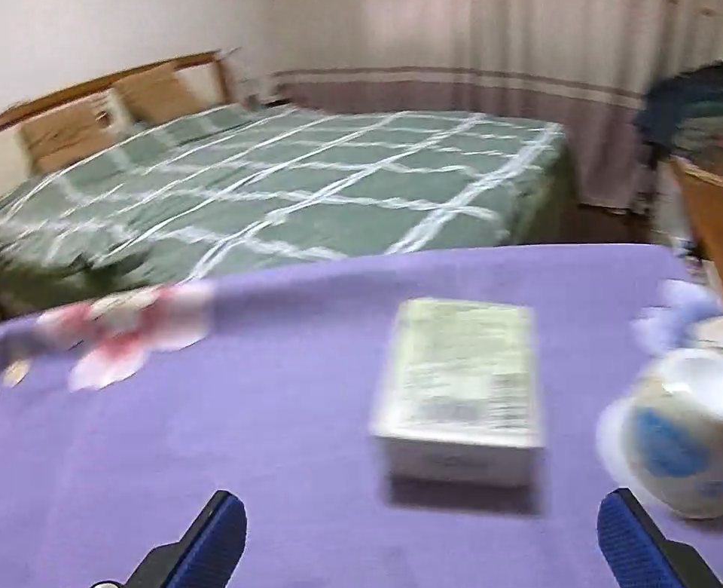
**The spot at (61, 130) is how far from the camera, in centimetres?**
Approximately 173.6 centimetres.

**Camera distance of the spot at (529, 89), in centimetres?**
Estimated at 249.6 centimetres.

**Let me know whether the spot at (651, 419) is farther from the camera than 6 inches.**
yes

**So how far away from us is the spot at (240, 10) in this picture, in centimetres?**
It's roughly 269.9 centimetres from the lens.

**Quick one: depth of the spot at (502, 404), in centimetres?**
The camera is 20.6 centimetres from the spot at (502, 404).

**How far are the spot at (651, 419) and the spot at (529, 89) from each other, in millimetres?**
Around 2791 millimetres, point to point.

